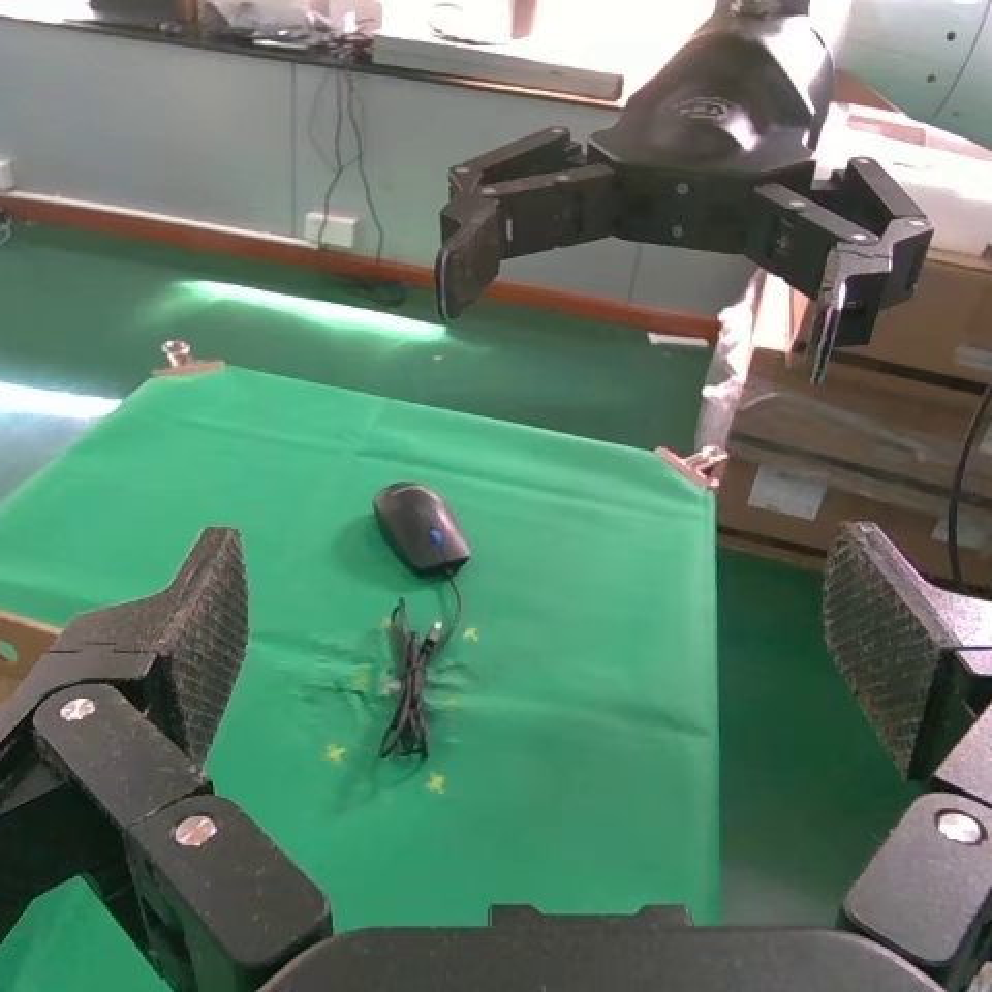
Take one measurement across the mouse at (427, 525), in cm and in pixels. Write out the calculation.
Real size: about 5.8 cm
Opposite edges: (389, 547), (450, 513)
Apparent size = sqrt((450 - 389)^2 + (547 - 513)^2) = 70 px
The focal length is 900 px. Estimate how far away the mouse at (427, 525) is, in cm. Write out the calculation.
Depth = focal length * real size / apparent size = 900 * 5.8 / 70 = 74.6 cm
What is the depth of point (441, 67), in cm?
281.3
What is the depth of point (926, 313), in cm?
163.7
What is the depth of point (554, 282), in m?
3.169
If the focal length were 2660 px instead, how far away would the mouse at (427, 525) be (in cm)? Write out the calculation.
Depth = focal length * real size / apparent size = 2660 * 5.8 / 70 = 220.4 cm
